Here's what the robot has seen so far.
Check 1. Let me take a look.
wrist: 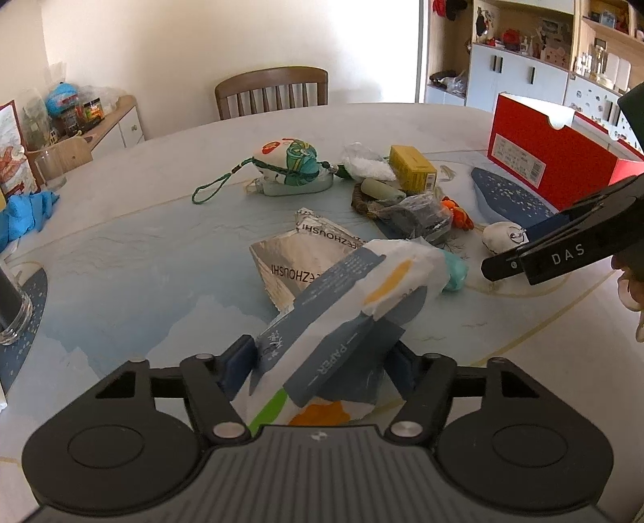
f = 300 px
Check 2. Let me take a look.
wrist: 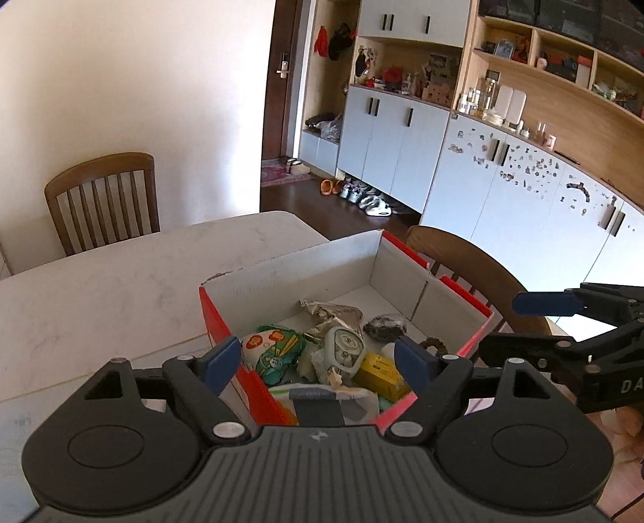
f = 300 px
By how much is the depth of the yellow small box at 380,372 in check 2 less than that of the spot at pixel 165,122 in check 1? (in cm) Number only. 71.4
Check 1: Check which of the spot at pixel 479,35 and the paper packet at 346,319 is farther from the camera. spot at pixel 479,35
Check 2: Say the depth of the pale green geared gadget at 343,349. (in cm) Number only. 32.5
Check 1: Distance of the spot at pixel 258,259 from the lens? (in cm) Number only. 20.6
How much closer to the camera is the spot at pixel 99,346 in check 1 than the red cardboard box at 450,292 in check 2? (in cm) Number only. 18.2
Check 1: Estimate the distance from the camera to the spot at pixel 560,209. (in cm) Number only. 30.3
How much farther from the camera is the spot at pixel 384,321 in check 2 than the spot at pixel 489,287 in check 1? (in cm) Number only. 18.7
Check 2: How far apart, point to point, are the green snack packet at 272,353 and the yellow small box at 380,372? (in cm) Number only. 12.0
